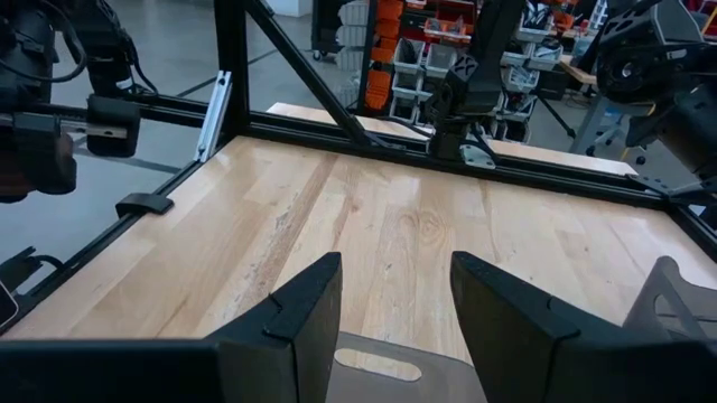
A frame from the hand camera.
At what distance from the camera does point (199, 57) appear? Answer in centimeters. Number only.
365.5
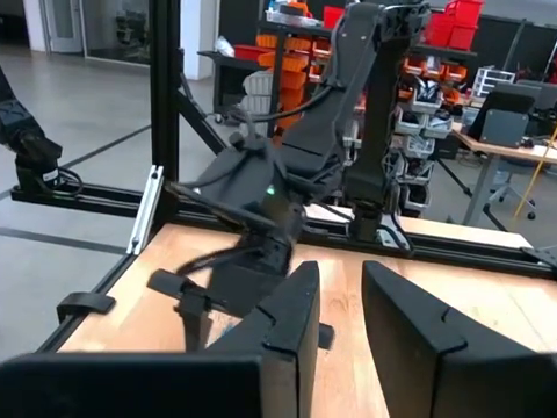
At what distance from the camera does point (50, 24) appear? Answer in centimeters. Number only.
573.4
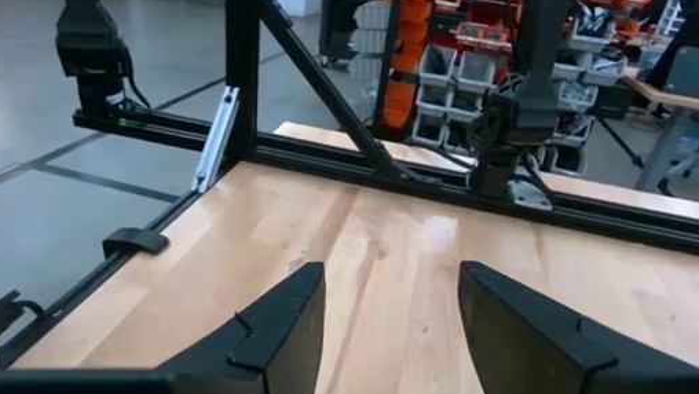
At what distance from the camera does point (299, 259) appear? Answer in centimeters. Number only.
46.8
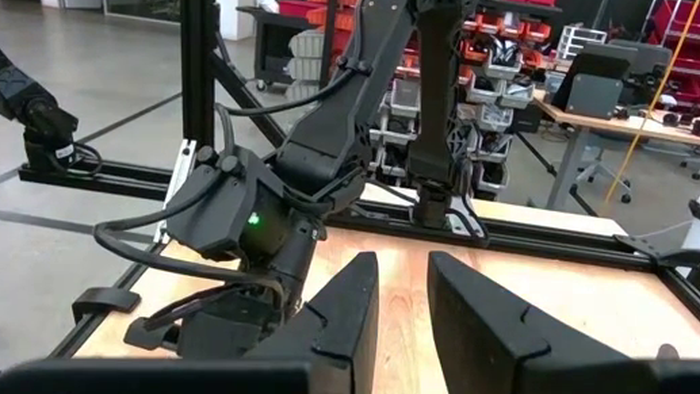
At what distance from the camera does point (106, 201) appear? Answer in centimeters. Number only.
226.0
